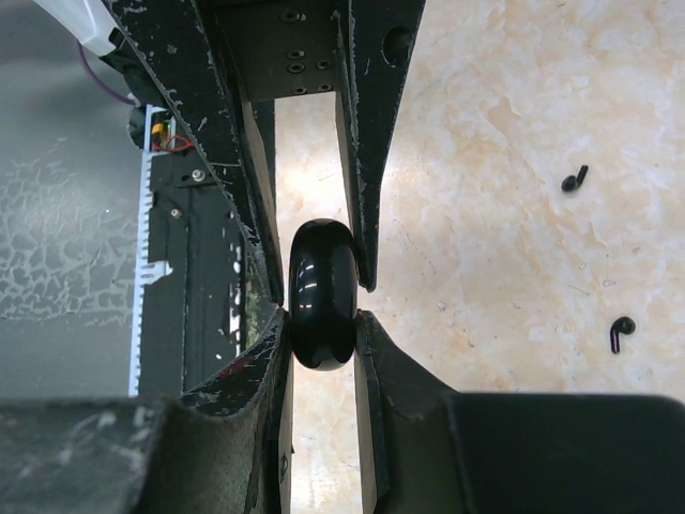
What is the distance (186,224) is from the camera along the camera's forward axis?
471 millimetres

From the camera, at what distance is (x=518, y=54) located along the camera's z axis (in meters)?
0.429

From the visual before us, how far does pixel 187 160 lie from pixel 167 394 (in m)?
0.260

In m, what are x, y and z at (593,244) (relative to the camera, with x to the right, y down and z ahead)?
(0.227, -0.014, 0.377)

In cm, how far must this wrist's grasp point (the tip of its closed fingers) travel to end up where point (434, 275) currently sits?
27.1

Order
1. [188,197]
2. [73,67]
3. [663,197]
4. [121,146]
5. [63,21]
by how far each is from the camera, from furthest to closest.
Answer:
1. [73,67]
2. [121,146]
3. [188,197]
4. [663,197]
5. [63,21]

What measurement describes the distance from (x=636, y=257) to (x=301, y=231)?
358 millimetres

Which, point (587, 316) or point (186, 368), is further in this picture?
point (186, 368)

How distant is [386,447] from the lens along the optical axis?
76 millimetres

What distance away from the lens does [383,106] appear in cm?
11.1

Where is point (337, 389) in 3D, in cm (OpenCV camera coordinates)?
(-0.4, 12.3, 40.2)

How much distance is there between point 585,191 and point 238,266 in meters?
0.352

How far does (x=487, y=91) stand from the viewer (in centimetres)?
42.9

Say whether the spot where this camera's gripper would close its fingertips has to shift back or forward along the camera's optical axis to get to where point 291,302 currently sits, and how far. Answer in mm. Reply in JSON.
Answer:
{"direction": "back", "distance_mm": 25}

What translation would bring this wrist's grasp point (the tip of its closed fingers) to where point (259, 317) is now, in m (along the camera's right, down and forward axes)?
(-0.083, 0.039, 0.289)

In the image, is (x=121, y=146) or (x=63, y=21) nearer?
(x=63, y=21)

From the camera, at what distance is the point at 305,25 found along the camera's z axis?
122mm

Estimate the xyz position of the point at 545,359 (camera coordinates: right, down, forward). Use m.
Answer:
(0.179, 0.087, 0.367)

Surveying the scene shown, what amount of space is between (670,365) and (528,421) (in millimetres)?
412

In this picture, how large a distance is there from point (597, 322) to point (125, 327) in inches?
18.65

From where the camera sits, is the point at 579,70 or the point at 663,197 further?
the point at 579,70

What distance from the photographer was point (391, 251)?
418 millimetres

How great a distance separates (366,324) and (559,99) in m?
0.395

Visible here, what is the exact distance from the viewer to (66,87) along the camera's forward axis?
1.829 ft

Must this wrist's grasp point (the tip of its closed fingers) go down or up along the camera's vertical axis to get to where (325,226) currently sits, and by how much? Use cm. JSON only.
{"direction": "up", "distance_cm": 3.1}

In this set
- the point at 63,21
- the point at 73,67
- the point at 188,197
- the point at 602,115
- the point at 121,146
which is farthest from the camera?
the point at 73,67

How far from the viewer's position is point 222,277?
451 millimetres
